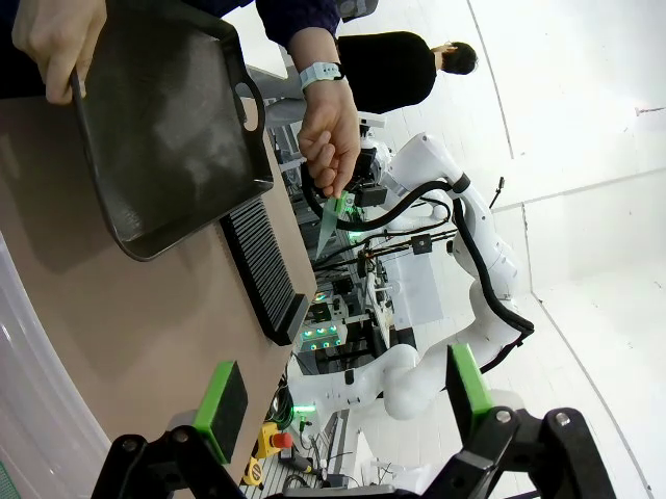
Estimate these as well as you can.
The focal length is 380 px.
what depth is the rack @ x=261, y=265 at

It's 29.7 inches away.

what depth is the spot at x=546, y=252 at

It's 160.3 inches away.

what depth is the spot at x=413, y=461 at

It's 113.7 inches away.

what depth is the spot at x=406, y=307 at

It's 107.1 inches away.

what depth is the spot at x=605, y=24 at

It's 114.9 inches away.

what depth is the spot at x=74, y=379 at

It's 11.4 inches away.

